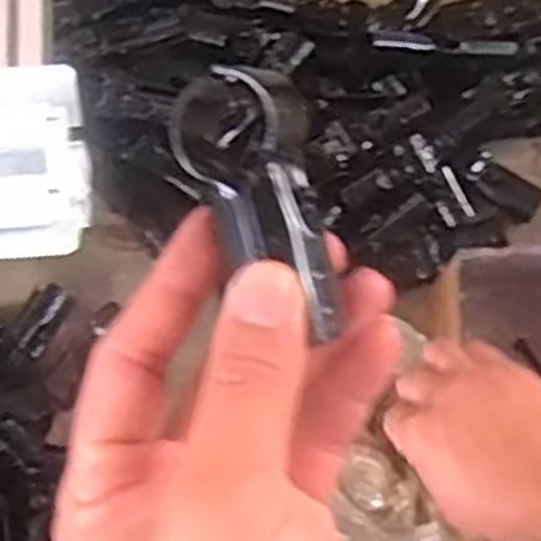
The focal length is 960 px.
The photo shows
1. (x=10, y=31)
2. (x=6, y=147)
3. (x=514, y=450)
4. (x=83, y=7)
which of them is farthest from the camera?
(x=83, y=7)

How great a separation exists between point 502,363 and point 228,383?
0.34 metres

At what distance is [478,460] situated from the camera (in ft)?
1.66

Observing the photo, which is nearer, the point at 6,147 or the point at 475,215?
the point at 6,147

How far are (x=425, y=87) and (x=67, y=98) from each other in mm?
309

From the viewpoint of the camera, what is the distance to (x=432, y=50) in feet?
2.48

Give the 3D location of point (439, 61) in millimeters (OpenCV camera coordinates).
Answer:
(136, -168, 766)

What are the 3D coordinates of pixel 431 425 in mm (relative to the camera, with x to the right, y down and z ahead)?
(87, 84, 527)

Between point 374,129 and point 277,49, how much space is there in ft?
0.34

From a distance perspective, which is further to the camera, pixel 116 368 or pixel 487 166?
pixel 487 166

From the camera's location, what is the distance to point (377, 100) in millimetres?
745

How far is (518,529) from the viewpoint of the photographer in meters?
0.49

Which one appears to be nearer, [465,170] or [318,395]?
[318,395]

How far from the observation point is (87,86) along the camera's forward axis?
77.3 cm

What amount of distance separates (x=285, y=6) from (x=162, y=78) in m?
0.12

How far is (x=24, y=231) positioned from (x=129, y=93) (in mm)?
238

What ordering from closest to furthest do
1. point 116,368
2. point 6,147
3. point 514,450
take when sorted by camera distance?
point 116,368
point 514,450
point 6,147

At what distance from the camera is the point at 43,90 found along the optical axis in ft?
1.96

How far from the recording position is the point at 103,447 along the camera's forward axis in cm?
26.5

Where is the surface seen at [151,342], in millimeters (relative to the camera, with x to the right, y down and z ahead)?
(-34, 20, 274)

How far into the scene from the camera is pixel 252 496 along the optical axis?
0.23 meters

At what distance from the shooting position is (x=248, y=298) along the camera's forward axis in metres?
0.26

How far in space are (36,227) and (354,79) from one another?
317mm
